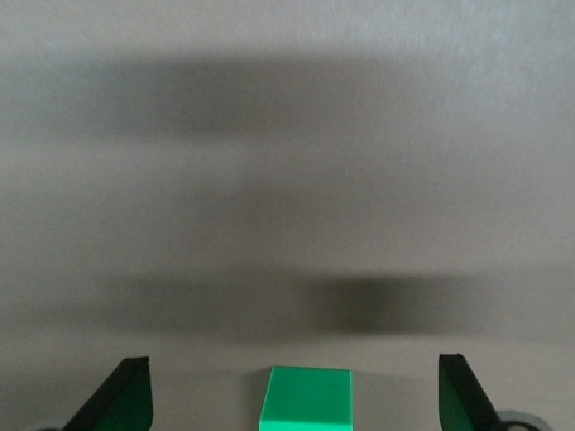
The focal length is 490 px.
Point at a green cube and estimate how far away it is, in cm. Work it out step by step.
Position in the image: (308, 411)
Opposite edges: (259, 427), (353, 427)
Size in the image = 353 − 259 = 94 px
Physical size ≈ 3.5 cm
Distance = focal length × physical size / size in the image = 490 × 3.5 / 94 = 18.2 cm
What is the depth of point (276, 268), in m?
0.20
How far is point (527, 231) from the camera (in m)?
0.19
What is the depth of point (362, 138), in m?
0.18
